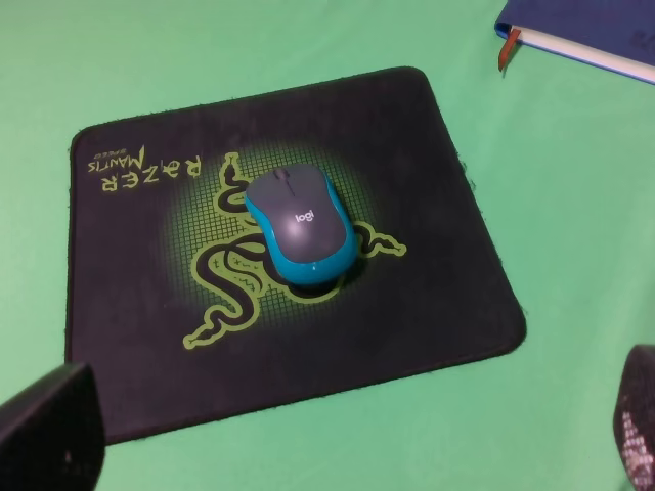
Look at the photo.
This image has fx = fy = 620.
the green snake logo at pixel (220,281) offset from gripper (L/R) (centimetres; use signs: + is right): -7
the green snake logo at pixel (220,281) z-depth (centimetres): 39
